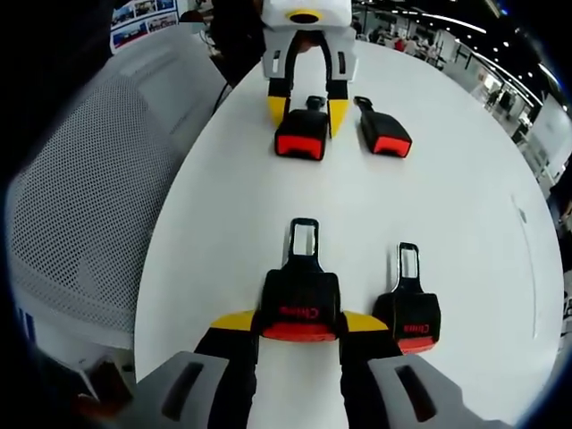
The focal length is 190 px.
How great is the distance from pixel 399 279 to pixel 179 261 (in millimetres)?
187

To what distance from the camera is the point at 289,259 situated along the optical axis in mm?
133

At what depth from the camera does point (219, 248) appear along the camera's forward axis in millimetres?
154

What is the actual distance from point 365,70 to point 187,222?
0.573 meters

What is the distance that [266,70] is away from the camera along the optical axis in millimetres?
157

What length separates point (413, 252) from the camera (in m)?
0.150

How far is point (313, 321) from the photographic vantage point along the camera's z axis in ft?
0.331

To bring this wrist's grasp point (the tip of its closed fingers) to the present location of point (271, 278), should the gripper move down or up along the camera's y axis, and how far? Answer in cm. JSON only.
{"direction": "up", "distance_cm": 2.5}

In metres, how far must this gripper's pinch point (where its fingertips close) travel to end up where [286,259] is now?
0.040

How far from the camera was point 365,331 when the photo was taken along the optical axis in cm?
7.7

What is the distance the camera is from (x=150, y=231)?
0.177 metres

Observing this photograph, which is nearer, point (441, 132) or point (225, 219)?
point (225, 219)

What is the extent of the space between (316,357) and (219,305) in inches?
3.36

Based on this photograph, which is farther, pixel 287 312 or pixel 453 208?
pixel 453 208

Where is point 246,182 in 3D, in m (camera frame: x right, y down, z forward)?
(-0.046, -0.039, 0.184)

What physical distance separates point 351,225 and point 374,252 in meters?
0.031

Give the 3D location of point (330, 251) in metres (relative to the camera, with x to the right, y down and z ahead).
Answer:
(0.032, 0.025, 0.152)

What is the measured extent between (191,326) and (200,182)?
14.4 cm

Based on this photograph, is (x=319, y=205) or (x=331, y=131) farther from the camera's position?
(x=331, y=131)

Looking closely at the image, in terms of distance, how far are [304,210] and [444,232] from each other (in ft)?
0.516

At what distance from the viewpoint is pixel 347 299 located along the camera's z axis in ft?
0.440

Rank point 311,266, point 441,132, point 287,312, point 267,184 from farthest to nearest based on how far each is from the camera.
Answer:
point 441,132, point 267,184, point 311,266, point 287,312

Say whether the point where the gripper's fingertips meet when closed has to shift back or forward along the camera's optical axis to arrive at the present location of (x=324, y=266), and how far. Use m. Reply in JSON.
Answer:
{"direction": "forward", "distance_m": 0.021}

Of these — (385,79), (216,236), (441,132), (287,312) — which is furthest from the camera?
(385,79)

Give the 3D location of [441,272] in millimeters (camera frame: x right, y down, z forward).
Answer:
(148, 50, 139)

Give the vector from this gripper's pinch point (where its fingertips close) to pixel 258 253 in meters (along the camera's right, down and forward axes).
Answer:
(-0.031, -0.036, 0.027)

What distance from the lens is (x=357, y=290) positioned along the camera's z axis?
137 millimetres
